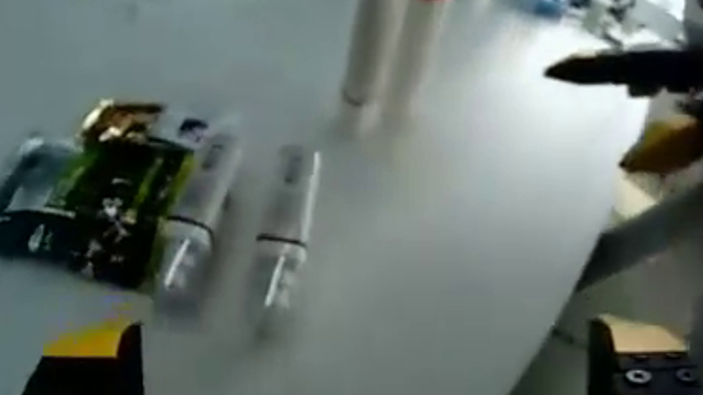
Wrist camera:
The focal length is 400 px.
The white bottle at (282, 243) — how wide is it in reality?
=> I'd estimate 2.6 cm.
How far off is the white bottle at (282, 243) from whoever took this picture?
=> Roughly 20.3 cm.
